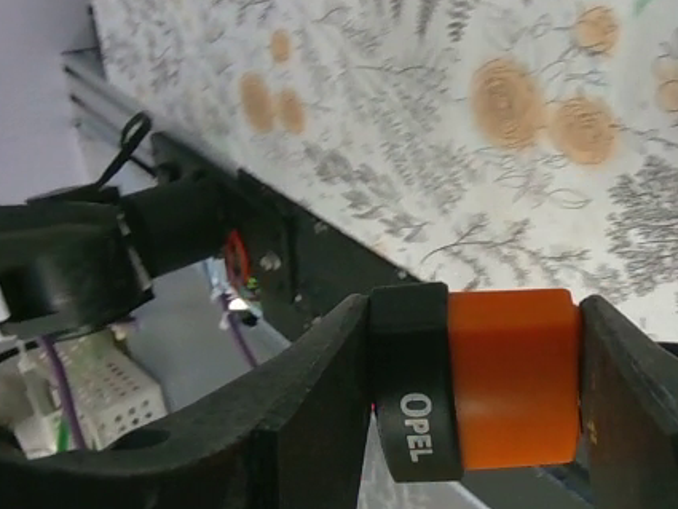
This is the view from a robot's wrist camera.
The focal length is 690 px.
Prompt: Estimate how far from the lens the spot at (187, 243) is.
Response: 51.3 centimeters

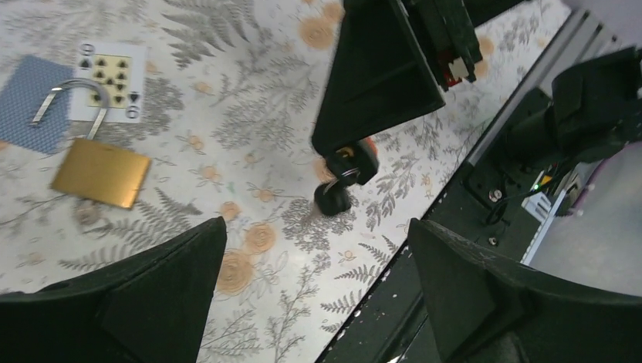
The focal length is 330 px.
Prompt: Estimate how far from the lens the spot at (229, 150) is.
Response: 33.7 centimeters

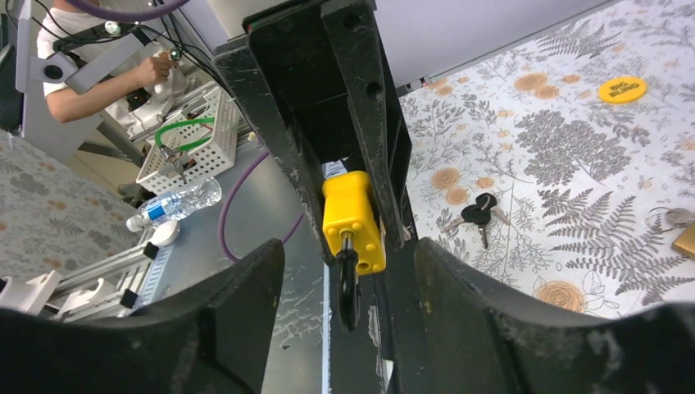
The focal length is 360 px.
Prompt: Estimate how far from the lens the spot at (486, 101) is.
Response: 56.2 centimeters

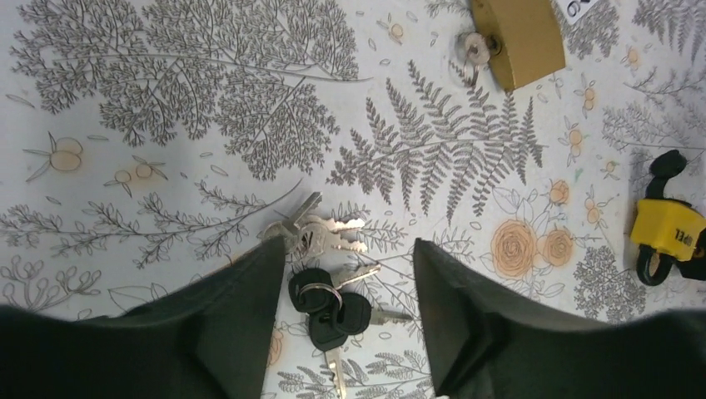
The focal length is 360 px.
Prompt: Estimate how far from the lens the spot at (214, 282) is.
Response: 9.4 centimeters

